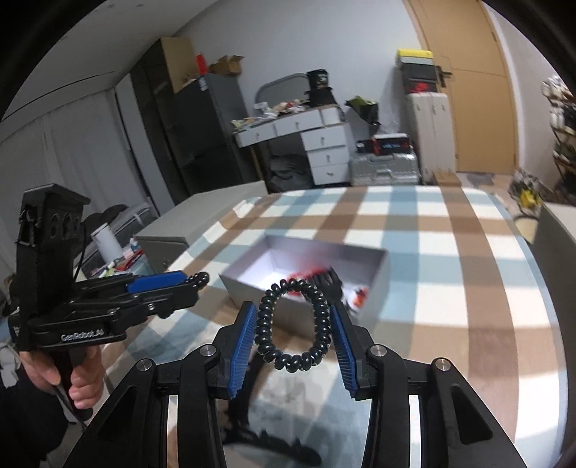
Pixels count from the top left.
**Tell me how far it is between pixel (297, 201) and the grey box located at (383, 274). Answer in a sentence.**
It comes to 0.42 meters.

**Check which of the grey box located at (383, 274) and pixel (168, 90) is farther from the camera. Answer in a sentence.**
Pixel (168, 90) is further away.

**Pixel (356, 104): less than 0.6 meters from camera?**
No

